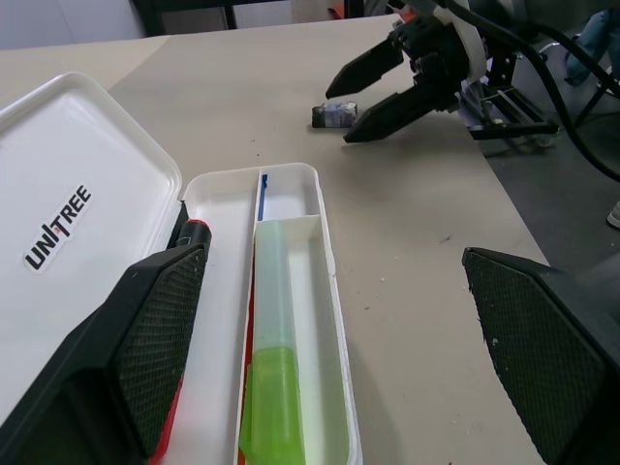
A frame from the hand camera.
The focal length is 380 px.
[INFO] Euclidean the green marker at [272, 383]–the spot at [329, 442]: 35 mm
[INFO] the spot at [62, 271] z-depth: 156 mm
[INFO] farther target (the spot at [472, 212], the green marker at [272, 383]): The spot at [472, 212]
[INFO] depth to the spot at [379, 400]: 147 mm
